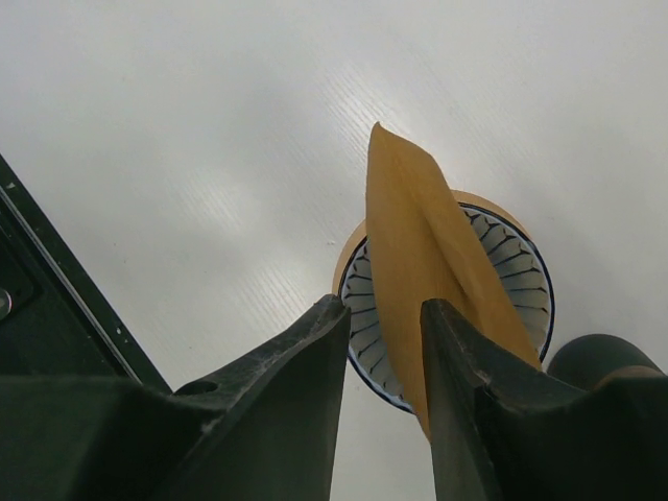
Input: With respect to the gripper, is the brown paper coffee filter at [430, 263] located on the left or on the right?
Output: Pretty sure it's right.
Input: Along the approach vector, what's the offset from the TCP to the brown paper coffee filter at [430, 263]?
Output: About 0.009 m.
